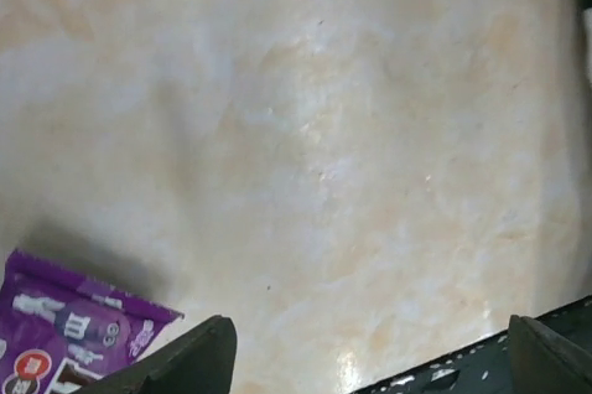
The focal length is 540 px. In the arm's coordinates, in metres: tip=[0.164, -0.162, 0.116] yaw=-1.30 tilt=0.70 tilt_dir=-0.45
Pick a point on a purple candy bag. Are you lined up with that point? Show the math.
Purple candy bag: pixel (67, 331)
Going straight down, the gripper lands at: (254, 220)
Gap right in the picture ≈ -0.079 m
Gap up in the picture ≈ -0.027 m
Picture right, in the arm's axes = (cos(yaw), sin(yaw)) = (cos(-1.30), sin(-1.30)) = (0.267, -0.964)
Picture up, in the arm's axes = (-sin(yaw), cos(yaw)) = (0.964, 0.267)
Move = gap right · picture right + gap up · picture up = -0.079 · (0.267, -0.964) + (-0.027) · (0.964, 0.267) = (-0.047, 0.069) m
Goal = tip + move = (0.164, -0.162) + (-0.047, 0.069) = (0.117, -0.093) m
Distance to move = √((-0.047)² + 0.069²) = 0.083 m
Lined up (within 0.02 m)? 0.083 ≥ 0.02, so no
